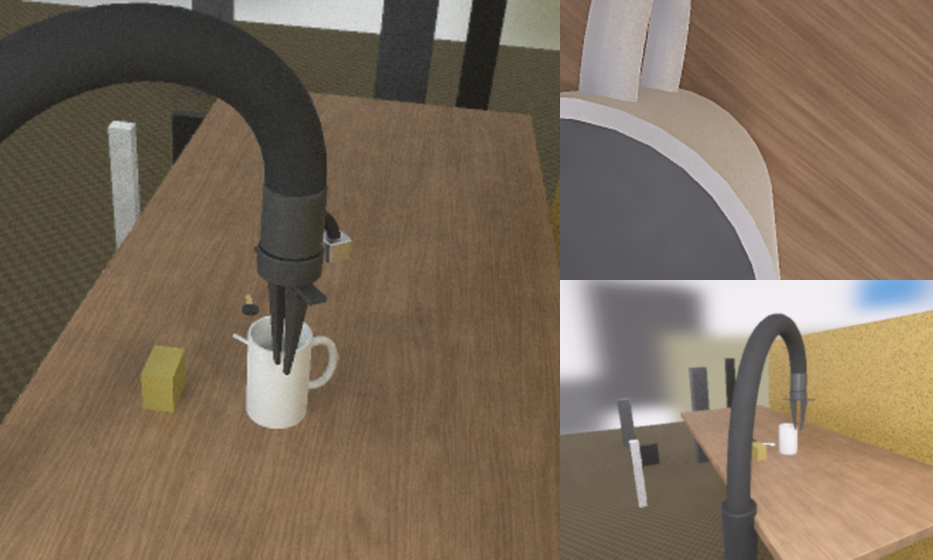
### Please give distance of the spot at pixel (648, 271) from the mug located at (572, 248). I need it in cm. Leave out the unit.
2.3

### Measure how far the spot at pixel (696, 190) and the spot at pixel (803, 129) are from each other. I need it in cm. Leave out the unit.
3.6

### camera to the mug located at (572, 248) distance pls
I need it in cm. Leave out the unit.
21.9

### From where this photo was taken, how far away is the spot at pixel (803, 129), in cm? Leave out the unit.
21.9

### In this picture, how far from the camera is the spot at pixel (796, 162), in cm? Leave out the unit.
22.0

